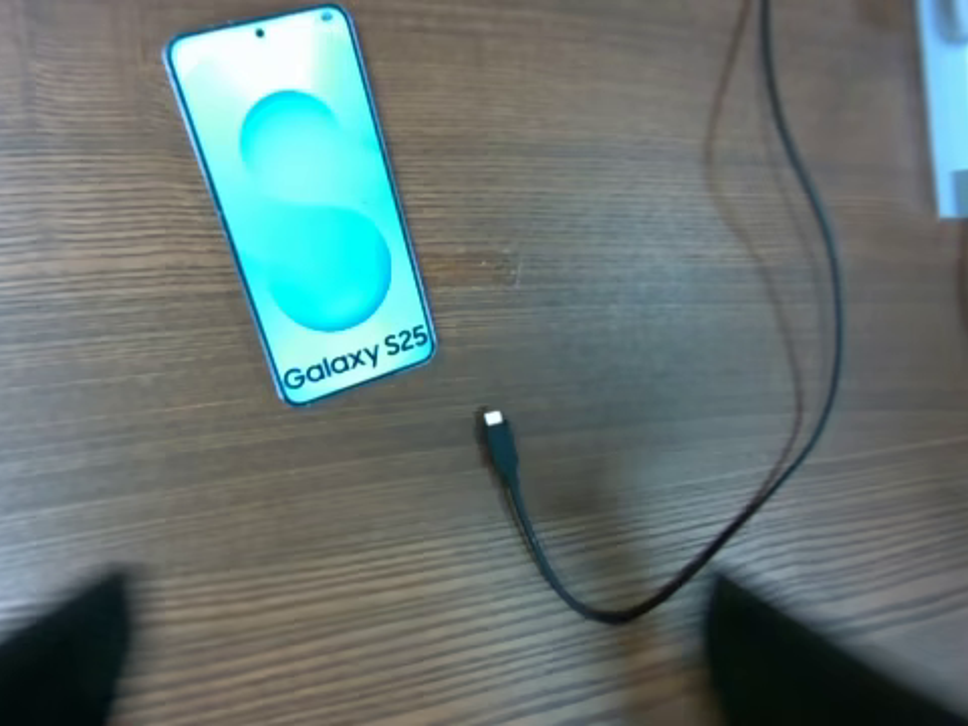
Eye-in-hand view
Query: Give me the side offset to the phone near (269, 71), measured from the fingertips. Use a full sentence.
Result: For the fingers to line up with the phone near (269, 71), the hand should shift 2.2 in to the left.
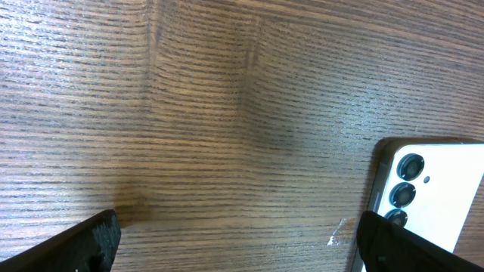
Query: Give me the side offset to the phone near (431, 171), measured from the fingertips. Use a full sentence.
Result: For the fingers to line up with the phone near (431, 171), the hand should shift 4.0 in to the right.
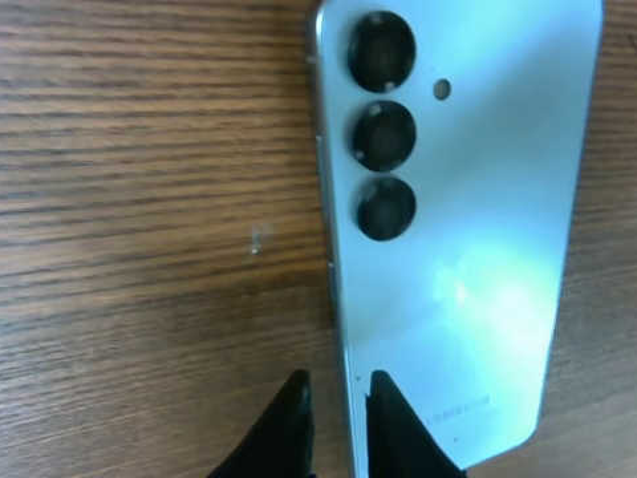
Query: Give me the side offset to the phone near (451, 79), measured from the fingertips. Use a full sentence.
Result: For the fingers to line up with the phone near (451, 79), the hand should shift 0.9 in to the right.
